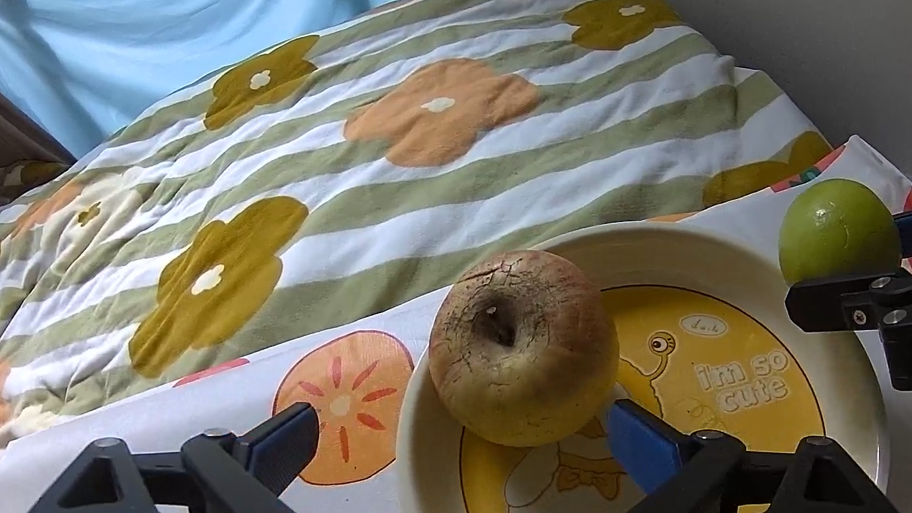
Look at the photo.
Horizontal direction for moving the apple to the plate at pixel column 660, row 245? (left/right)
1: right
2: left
1
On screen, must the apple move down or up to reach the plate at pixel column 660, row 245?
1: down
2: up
2
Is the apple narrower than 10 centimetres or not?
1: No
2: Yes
2
